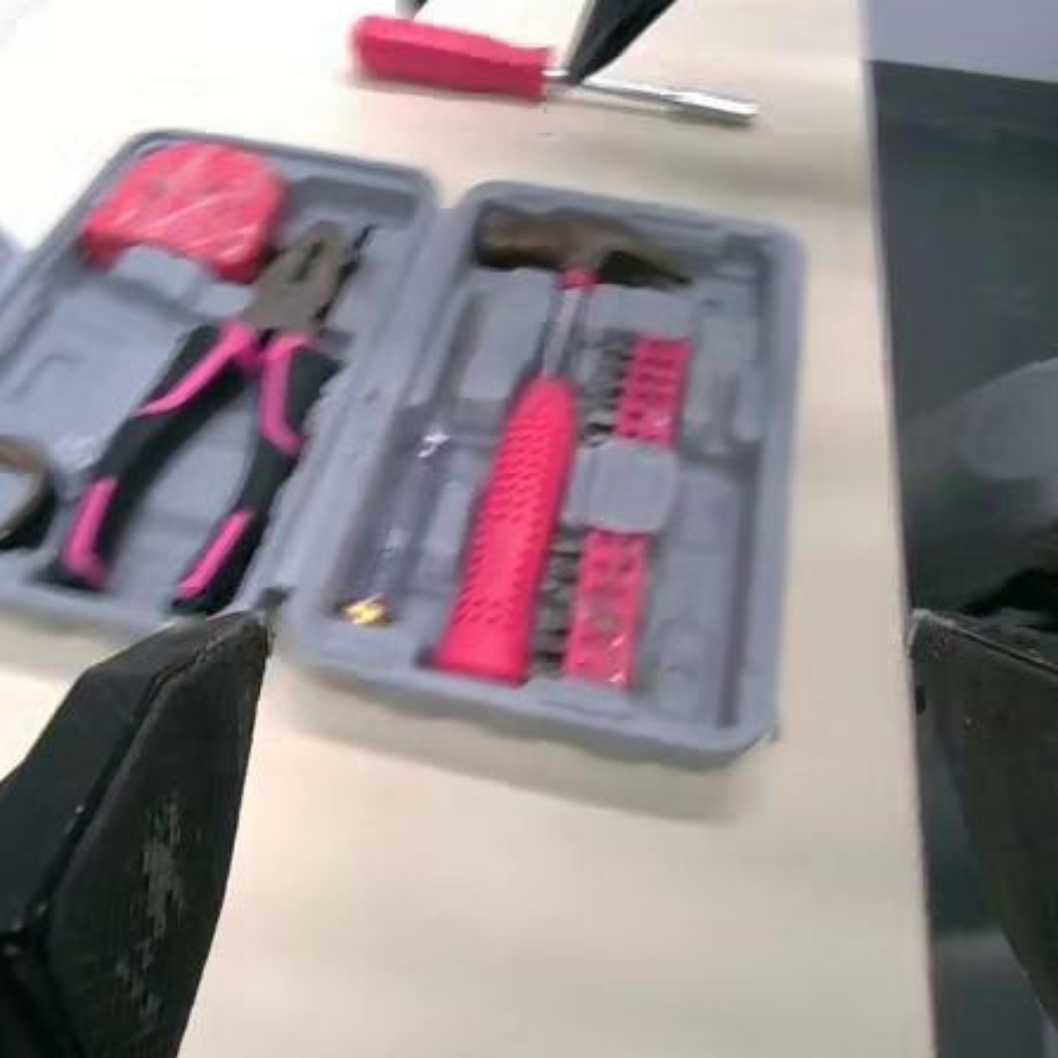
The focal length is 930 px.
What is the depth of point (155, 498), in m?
0.256
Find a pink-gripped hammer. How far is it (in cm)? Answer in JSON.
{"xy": [510, 514], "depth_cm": 24.3}
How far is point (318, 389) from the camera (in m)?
0.269
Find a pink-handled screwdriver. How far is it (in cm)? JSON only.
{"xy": [441, 50], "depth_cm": 38.3}
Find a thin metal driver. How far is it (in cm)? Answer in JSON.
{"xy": [396, 545], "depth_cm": 24.3}
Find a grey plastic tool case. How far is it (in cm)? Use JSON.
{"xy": [57, 375], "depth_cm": 28.3}
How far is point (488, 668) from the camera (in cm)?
21.6
